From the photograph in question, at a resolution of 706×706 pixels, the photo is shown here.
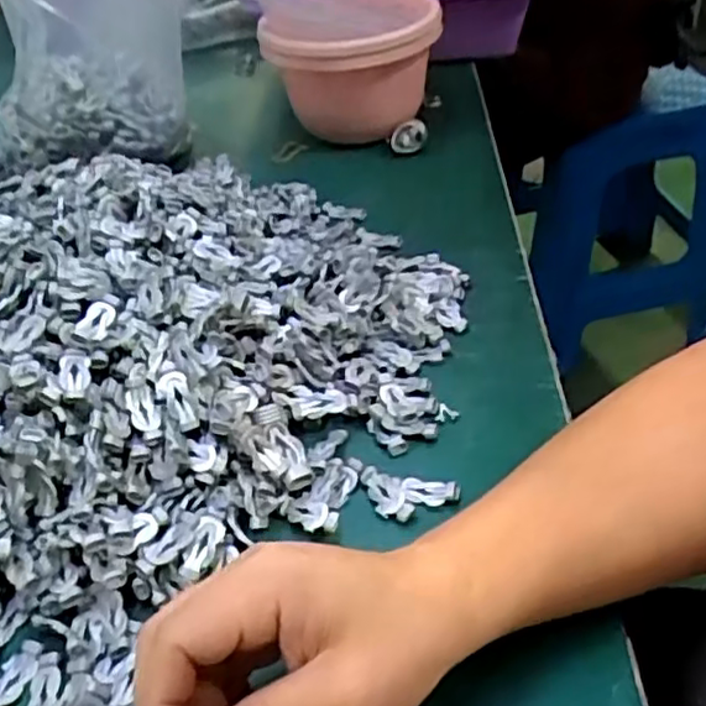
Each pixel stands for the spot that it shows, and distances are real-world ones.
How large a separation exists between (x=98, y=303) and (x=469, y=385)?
203 mm

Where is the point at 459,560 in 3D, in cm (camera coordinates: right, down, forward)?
(3.9, 7.6, 28.2)

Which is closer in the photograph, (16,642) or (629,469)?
(629,469)

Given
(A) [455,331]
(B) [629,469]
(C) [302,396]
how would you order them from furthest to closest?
(A) [455,331] > (C) [302,396] > (B) [629,469]

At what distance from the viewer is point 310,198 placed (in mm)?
581

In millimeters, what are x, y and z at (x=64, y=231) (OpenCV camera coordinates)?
(-164, -69, 439)

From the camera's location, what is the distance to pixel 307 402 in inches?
16.13

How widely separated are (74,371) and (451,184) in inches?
13.32

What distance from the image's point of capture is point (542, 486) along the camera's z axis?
1.003ft

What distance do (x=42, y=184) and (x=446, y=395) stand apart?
310 mm

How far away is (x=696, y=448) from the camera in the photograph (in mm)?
306

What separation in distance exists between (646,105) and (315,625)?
3.175 feet

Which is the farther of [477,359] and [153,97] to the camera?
[153,97]

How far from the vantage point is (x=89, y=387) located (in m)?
0.368

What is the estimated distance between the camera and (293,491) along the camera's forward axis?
0.376 metres

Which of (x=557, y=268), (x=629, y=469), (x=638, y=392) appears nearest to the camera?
(x=629, y=469)

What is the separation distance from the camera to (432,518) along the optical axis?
0.370 meters

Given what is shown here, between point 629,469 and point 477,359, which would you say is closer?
point 629,469

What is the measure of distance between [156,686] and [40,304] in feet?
0.733

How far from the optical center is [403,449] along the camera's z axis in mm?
399

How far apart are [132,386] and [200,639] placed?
0.164 m

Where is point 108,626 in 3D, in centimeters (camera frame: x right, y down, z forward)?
(-10.7, 11.9, 33.7)

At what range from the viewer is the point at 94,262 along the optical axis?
42.4 cm
